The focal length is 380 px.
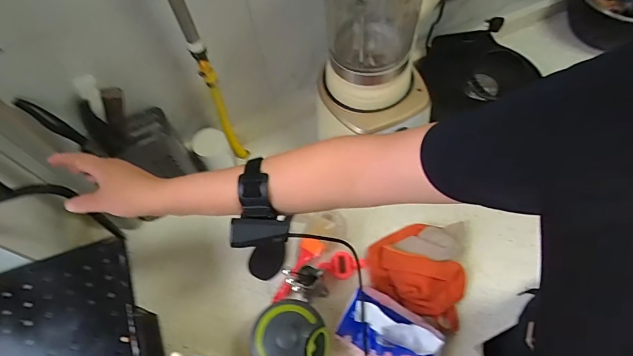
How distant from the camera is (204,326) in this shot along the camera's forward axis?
0.69 meters

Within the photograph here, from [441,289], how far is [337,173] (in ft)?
1.17

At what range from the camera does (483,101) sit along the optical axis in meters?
0.76

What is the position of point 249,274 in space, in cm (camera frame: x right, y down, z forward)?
(-13.0, 18.8, 73.7)

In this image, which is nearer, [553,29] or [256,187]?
[256,187]

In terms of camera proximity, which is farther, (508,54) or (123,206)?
(508,54)

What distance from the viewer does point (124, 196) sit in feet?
1.48

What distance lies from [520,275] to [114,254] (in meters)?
0.71

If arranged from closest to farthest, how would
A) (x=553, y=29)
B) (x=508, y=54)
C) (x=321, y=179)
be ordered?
1. (x=321, y=179)
2. (x=508, y=54)
3. (x=553, y=29)

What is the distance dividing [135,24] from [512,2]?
84.4 cm

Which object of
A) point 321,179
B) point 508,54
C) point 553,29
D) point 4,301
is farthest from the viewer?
point 553,29

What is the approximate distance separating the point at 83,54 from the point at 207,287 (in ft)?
1.51

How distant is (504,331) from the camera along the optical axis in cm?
63.4

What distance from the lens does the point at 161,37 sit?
60.8 centimetres

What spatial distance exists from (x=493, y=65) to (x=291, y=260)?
58.4cm

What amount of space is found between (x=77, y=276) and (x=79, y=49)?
1.214ft

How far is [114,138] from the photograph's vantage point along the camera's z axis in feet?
2.03

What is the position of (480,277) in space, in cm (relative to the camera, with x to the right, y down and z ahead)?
(30.2, 18.4, 70.0)

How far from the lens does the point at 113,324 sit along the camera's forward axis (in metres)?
0.57

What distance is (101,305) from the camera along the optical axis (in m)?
0.59

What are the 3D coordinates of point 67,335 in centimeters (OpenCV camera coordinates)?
(-37.1, 23.5, 56.5)

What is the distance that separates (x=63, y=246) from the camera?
68.7 cm
